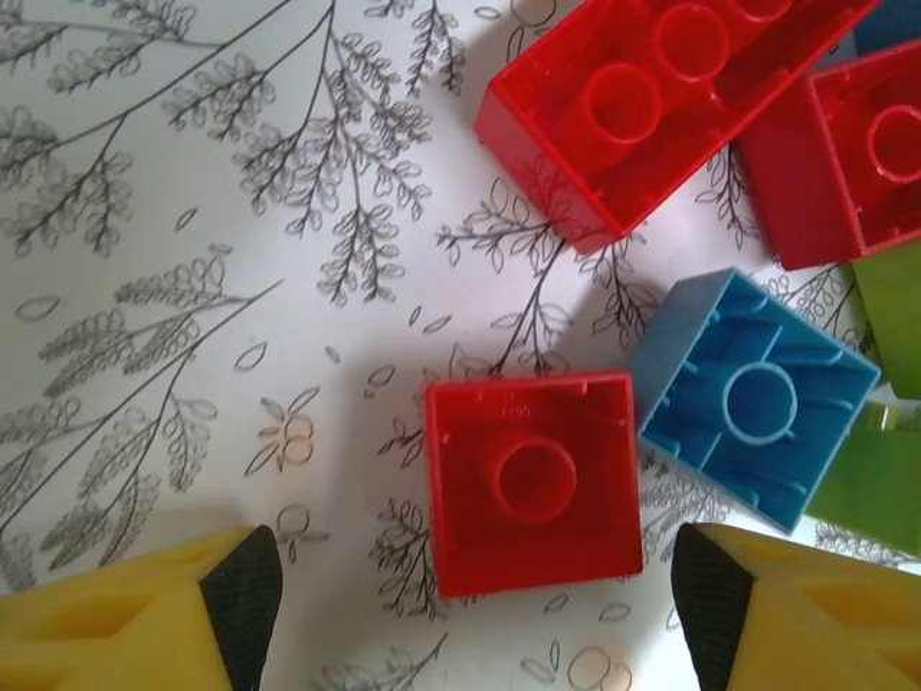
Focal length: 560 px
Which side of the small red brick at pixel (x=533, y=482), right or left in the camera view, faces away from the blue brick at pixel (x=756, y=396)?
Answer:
left
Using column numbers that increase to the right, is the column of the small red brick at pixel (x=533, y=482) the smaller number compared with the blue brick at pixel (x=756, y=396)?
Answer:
yes
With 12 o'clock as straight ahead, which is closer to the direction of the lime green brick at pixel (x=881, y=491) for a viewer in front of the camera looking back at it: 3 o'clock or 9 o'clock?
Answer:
9 o'clock
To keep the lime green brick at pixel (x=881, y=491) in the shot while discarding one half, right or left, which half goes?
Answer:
left
